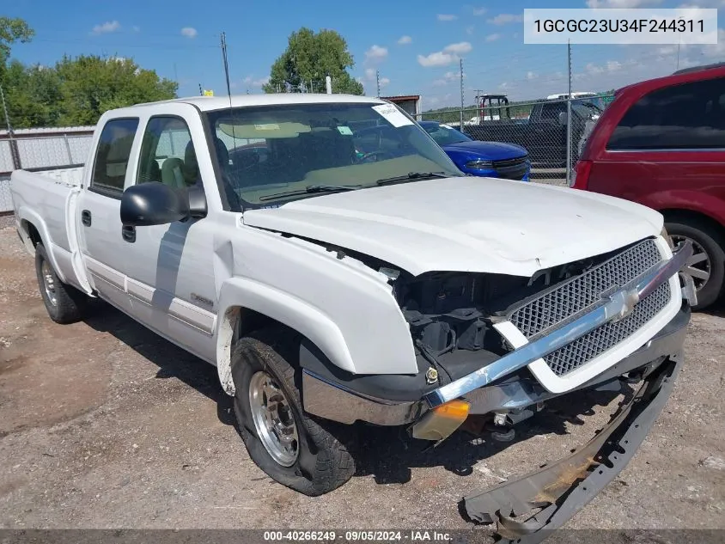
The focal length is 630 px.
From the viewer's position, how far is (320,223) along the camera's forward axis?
116 inches

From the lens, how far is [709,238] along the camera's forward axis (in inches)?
194

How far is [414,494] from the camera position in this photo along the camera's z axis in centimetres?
315

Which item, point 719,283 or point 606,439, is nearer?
point 606,439

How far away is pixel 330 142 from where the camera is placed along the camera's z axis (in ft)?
12.9

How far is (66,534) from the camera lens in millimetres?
3071

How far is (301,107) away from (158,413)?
2.25m

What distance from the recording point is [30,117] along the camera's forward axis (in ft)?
129

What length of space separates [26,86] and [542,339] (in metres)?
52.0

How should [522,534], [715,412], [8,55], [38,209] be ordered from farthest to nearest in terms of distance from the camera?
[8,55]
[38,209]
[715,412]
[522,534]

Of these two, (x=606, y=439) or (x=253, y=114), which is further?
(x=253, y=114)

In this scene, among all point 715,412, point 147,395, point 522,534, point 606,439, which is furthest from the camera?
point 147,395

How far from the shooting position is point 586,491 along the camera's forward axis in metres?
2.76

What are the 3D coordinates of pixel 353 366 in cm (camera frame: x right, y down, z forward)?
(-4, 38, 257)

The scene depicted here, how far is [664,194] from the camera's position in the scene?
5.06 m

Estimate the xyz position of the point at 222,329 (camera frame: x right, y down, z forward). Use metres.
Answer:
(-0.75, 0.31, 3.35)

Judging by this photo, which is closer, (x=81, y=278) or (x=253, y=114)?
(x=253, y=114)

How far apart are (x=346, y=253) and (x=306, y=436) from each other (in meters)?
0.90

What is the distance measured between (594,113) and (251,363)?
1316 cm

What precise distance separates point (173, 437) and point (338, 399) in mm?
1732

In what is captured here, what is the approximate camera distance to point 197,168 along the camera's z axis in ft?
11.8

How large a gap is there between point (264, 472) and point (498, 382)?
153 centimetres

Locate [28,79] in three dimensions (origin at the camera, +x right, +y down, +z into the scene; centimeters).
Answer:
(-2482, -1431, 4698)
